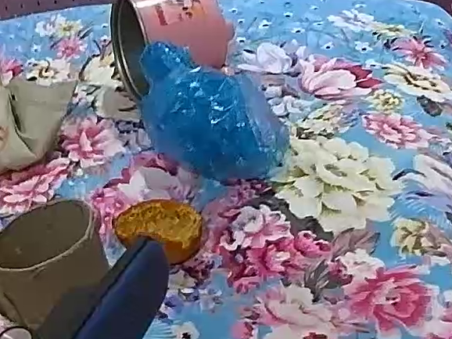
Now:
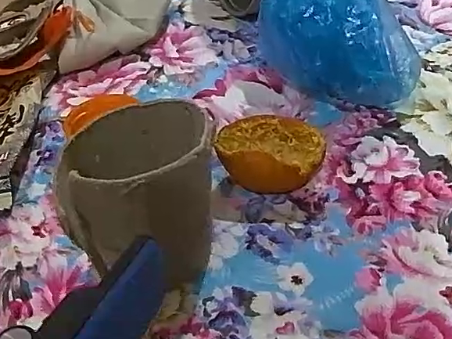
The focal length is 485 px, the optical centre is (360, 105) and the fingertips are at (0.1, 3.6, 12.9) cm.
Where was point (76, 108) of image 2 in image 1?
[11, 205]
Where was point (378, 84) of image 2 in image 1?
[249, 160]
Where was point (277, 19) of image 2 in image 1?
[152, 115]
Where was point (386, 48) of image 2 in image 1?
[251, 128]
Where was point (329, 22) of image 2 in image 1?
[194, 113]
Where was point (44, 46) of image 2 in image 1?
out of view
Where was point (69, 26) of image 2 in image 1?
out of view
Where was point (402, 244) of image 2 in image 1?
[272, 299]
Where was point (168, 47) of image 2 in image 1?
[83, 141]
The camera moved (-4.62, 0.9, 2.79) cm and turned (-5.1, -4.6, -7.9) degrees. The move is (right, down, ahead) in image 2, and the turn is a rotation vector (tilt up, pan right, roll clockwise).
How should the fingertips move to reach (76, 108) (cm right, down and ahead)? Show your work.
Match in image 1: (11, 205)
Lens distortion: too large to triangulate
Depth ≈ 20.3 cm
Right of the camera ≈ -13.6 cm
Down from the camera ≈ 0.2 cm
From the fingertips = (right, down, depth) - fingertips = (-13.6, 0.2, 20.3) - (0.1, 3.6, 12.9) = (-13.7, -3.4, 7.4) cm
If I closed now, would that point be between the fingertips? no
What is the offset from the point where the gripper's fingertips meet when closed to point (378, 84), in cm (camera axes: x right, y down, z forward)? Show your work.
Match in image 1: (249, 160)
Lens distortion: small
With the camera's turn undone = (249, 160) rotated by (5.1, 4.6, 7.9) degrees = (286, 103)
Shift in x = 286 - 378 = -92 px
Pixels from centre = 286 - 360 = -74 px
Depth = (focal length * move right - pixels from centre * move ahead) / shift = (485 * (-4.62) - (-74) * 2.79) / (-92) = (-2240.7 - (-206.46)) / (-92) = -2034.24 / (-92) = 22.1 cm
Right of the camera = (x - centre x) * depth / focal length = (378 - 360) * 22.1 / 485 = 0.8 cm
Down from the camera = (y - centre y) * depth / focal length = (84 - 105) * 22.1 / 485 = -1.0 cm
From the fingertips = (right, down, depth) - fingertips = (0.8, -1.0, 22.1) - (0.1, 3.6, 12.9) = (0.7, -4.6, 9.2) cm
If I closed now, would that point be between the fingertips? no
